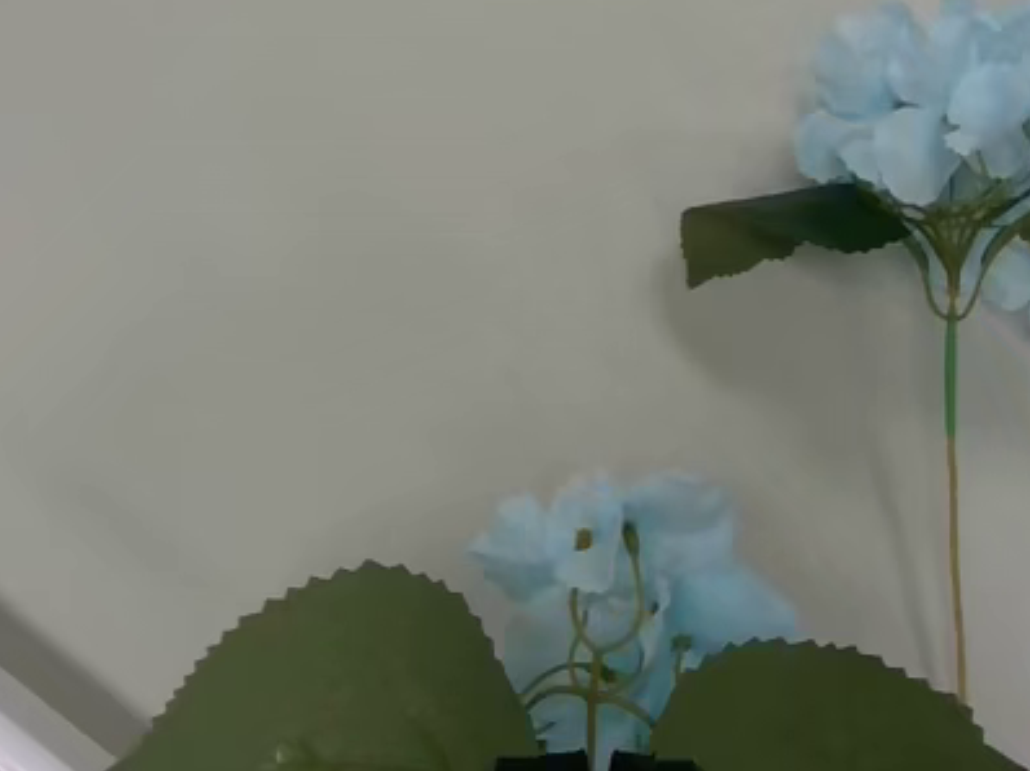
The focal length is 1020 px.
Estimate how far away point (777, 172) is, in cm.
43.4
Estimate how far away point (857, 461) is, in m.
0.404
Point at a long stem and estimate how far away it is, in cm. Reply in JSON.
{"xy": [951, 322], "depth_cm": 42.8}
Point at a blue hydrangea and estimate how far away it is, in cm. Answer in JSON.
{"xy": [969, 99], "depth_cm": 32.5}
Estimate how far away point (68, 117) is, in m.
0.366
